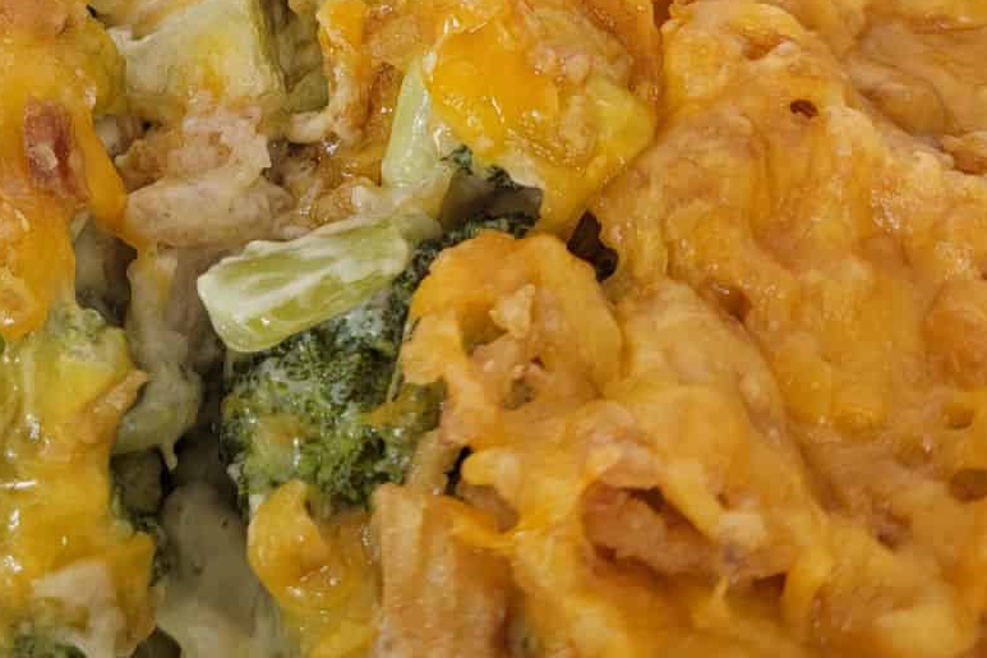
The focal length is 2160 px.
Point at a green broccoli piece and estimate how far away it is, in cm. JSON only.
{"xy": [337, 396], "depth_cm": 23.2}
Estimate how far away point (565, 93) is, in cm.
23.3
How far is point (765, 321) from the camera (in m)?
0.22
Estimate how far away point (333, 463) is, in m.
0.23
